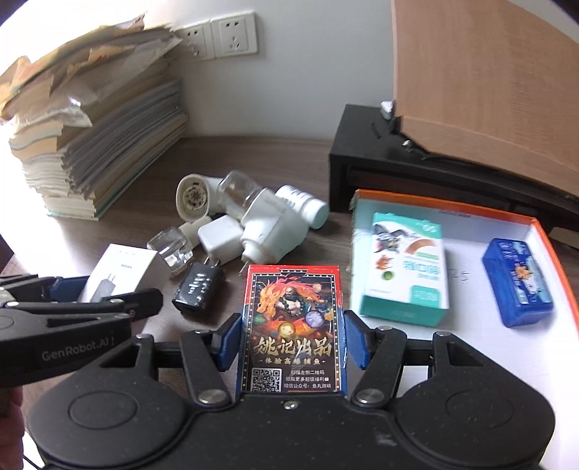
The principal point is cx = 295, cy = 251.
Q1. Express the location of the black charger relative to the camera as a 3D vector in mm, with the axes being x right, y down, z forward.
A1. (-81, 33, 223)

